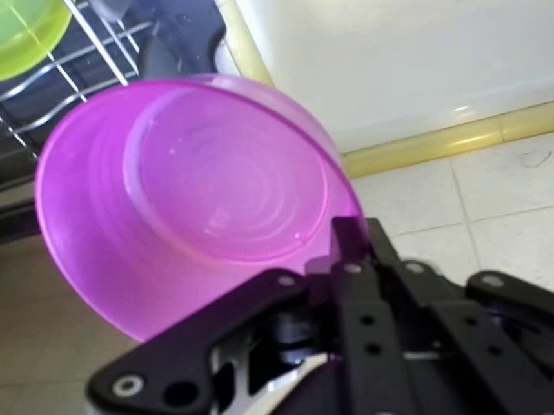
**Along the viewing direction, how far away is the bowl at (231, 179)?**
194 millimetres

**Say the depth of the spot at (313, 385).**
89 millimetres

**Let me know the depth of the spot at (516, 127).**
451 millimetres

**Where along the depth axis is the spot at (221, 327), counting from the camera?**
102 millimetres

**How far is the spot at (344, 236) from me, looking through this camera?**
151 millimetres

